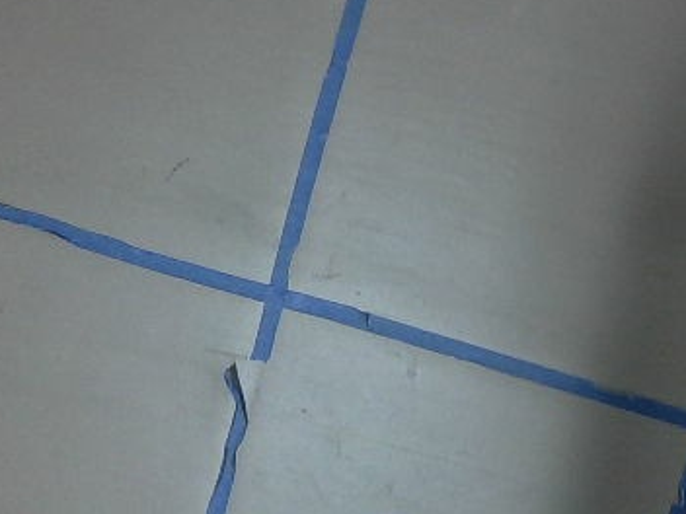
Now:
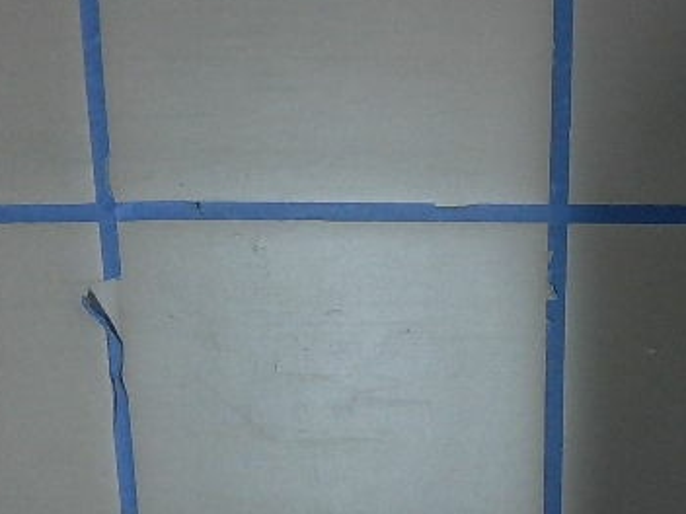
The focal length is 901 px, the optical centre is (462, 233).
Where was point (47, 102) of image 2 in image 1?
[255, 178]
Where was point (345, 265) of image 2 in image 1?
[489, 414]
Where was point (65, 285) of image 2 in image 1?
[210, 351]
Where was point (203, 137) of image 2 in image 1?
[394, 255]
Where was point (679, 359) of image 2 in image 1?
out of view
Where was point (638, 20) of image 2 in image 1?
out of view
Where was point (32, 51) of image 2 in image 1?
[257, 127]
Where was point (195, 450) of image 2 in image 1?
out of view
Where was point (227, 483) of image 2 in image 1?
out of view
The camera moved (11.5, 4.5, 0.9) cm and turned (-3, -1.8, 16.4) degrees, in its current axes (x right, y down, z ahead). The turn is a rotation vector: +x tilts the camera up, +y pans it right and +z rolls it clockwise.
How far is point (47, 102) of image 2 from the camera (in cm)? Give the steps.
In image 1: (255, 178)
Lens distortion: small
With the camera's turn undone = (255, 178) rotated by (3, 1.8, -16.4) degrees = (270, 188)
Parallax in x = 270 - 47 = 223 px
Pixels from centre = 270 - 462 = -192 px
Depth = (focal length × move right - pixels from centre × move ahead) / parallax = (901 × 11.5 - (-192) × 0.9) / 223 = (10361.5 - (-172.8)) / 223 = 10534.3 / 223 = 47.2 cm
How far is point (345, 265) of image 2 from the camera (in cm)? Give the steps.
In image 1: (489, 414)
Lens distortion: small
With the camera's turn undone = (489, 414) rotated by (3, 1.8, -16.4) degrees = (560, 348)
Parallax in x = 560 - 345 = 215 px
Pixels from centre = 560 - 462 = 98 px
Depth = (focal length × move right - pixels from centre × move ahead) / parallax = (901 × 11.5 - 98 × 0.9) / 215 = (10361.5 - 88.2) / 215 = 10273.3 / 215 = 47.8 cm
